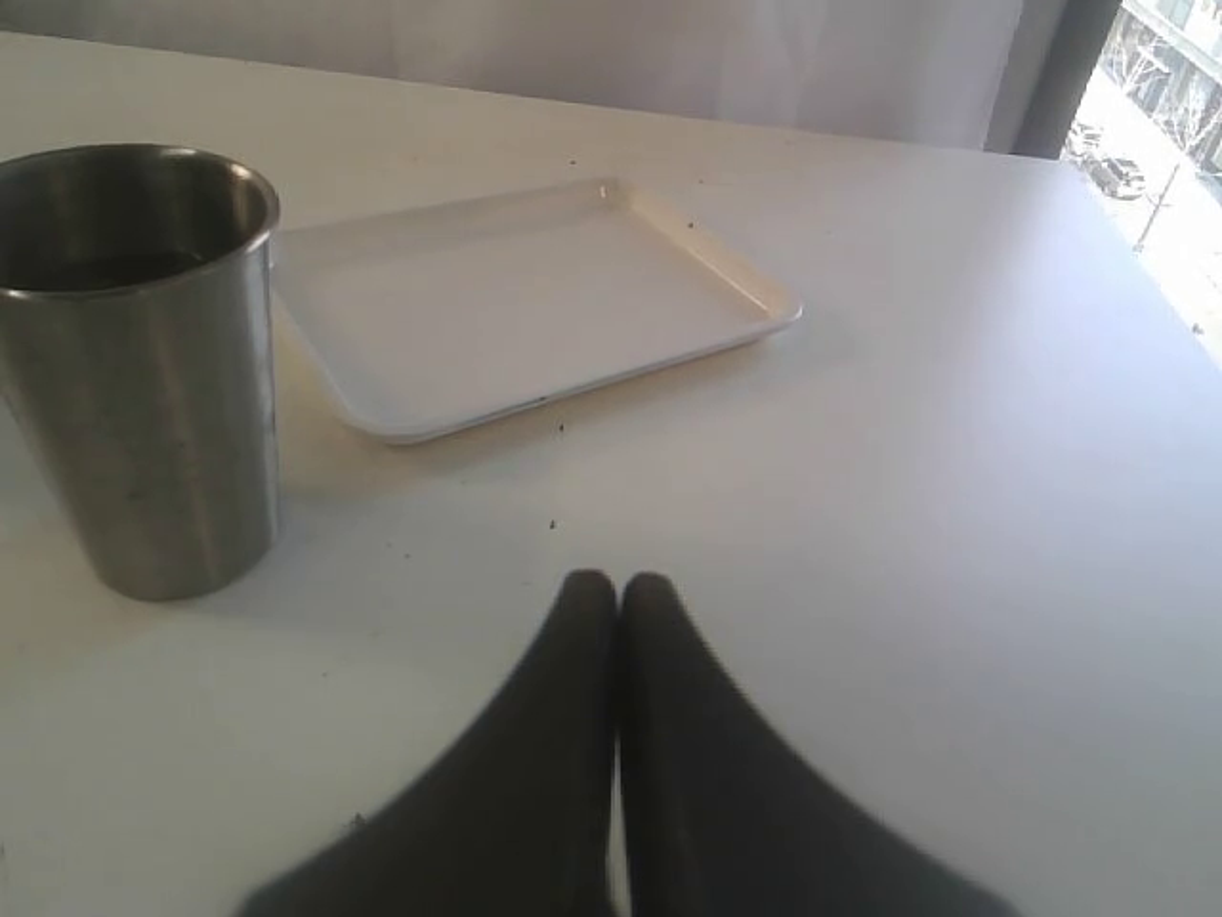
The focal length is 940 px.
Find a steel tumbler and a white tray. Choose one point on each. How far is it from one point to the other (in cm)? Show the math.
Steel tumbler: at (144, 365), depth ≈ 24.3 cm
White tray: at (526, 298), depth ≈ 48.0 cm
Difference in the image plane ≈ 9.0 cm
Depth difference = 48.0 − 24.3 = 23.7 cm
Total distance = √(difference in the image plane² + depth difference²) = √(9.0² + 23.7²) = 25.4 cm
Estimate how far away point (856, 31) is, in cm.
69.2
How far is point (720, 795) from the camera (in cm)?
7.1
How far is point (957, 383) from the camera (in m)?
0.455
